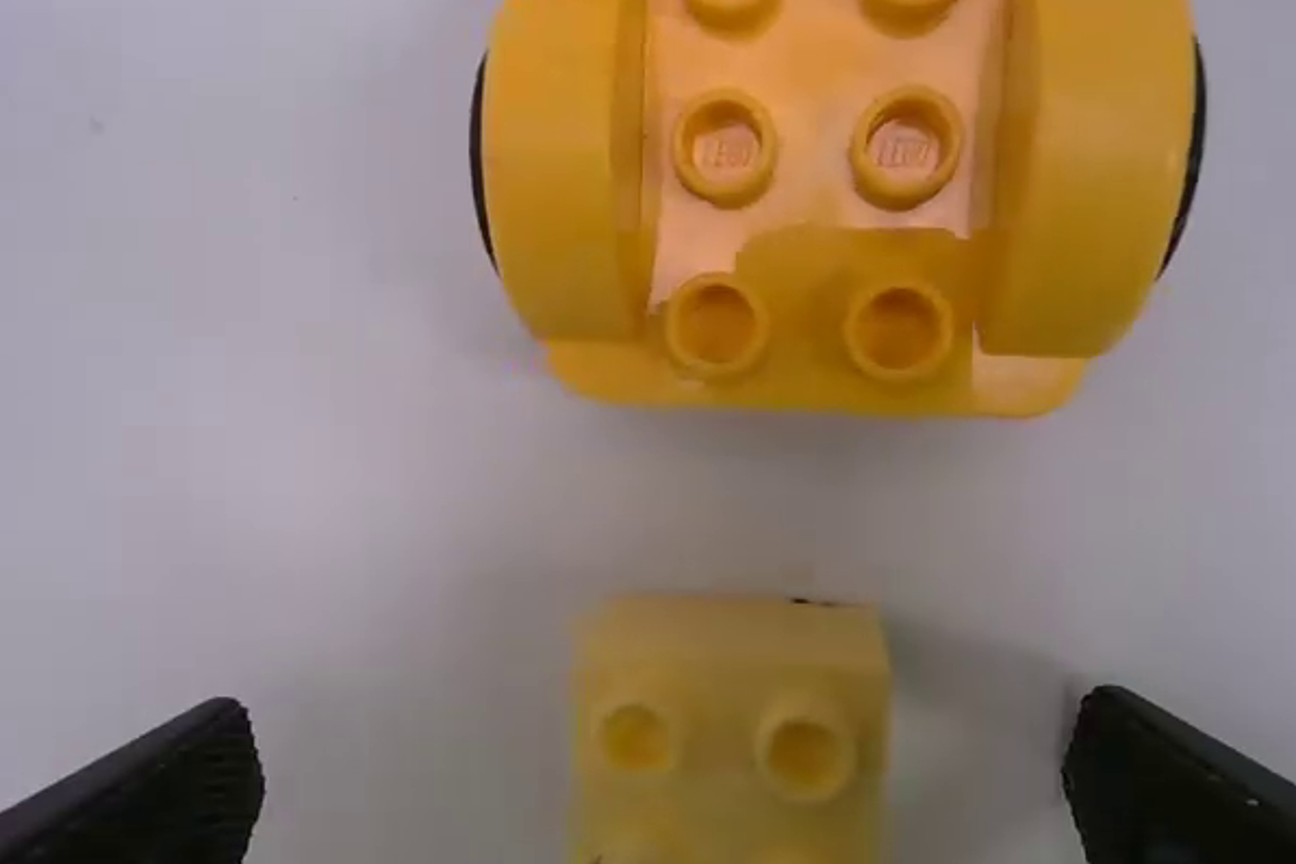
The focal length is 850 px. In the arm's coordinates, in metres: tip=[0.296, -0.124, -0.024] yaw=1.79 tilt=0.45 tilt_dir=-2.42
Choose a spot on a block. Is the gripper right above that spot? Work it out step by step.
Block: pixel (732, 717)
Spot straight below the gripper: (665, 741)
Gap right in the picture ≈ 0.009 m
Gap up in the picture ≈ 0.006 m
Picture right, in the arm's axes = (cos(yaw), sin(yaw)) = (cos(1.79), sin(1.79)) = (-0.217, 0.976)
Picture up, in the arm's axes = (-sin(yaw), cos(yaw)) = (-0.976, -0.217)
Move = gap right × picture right + gap up × picture up = 0.009 × (-0.217, 0.976) + 0.006 × (-0.976, -0.217) = (-0.008, 0.007) m
Target = tip + move = (0.296, -0.124) + (-0.008, 0.007) = (0.288, -0.117) m
Distance to move = √((-0.008)² + 0.007²) = 0.011 m
Lined up (within 0.02 m)? 0.011 < 0.02, so yes
